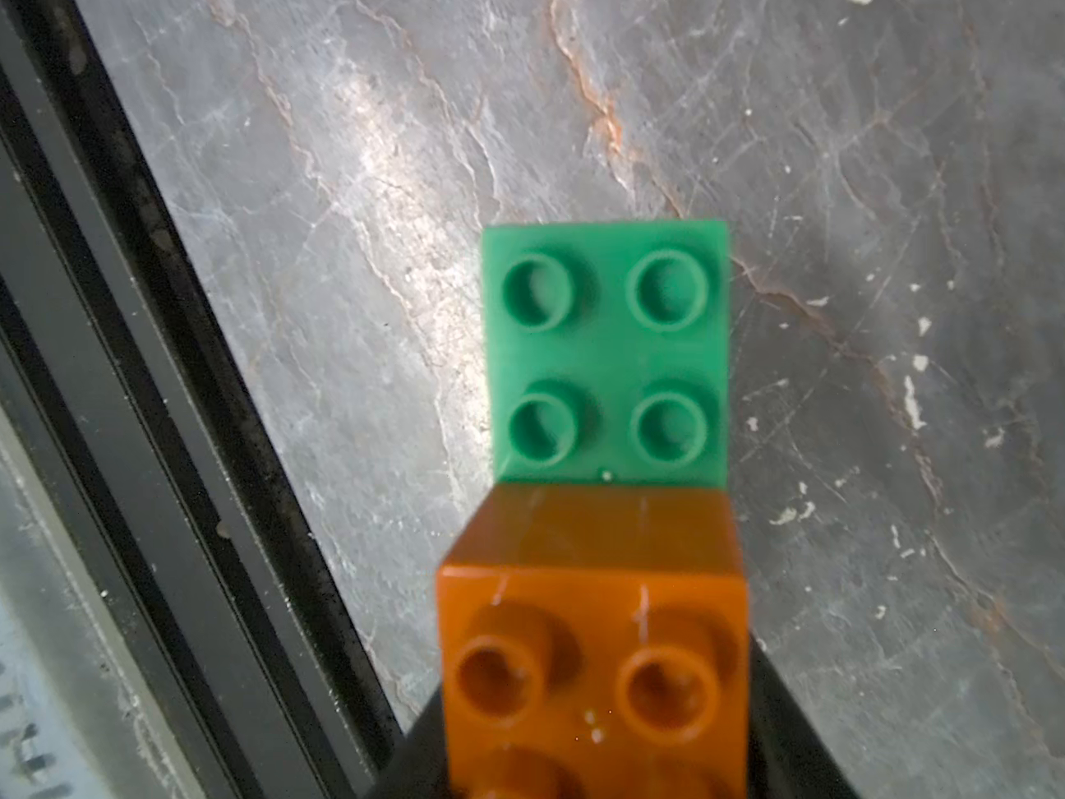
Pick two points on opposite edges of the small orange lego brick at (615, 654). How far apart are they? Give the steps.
Actual size: about 3.2 cm
Opposite edges: (443, 654), (748, 654)
Apparent size = 748 - 443 = 305 px
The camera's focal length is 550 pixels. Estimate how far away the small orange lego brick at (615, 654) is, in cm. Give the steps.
Distance = focal length * actual size / apparent size = 550 * 3.2 / 305 = 5.8 cm
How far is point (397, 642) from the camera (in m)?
0.169
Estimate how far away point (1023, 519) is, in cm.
14.7
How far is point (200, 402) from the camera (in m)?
0.162
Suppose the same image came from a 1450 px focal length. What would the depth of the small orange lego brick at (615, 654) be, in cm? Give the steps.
Distance = focal length * actual size / apparent size = 1450 * 3.2 / 305 = 15.2 cm
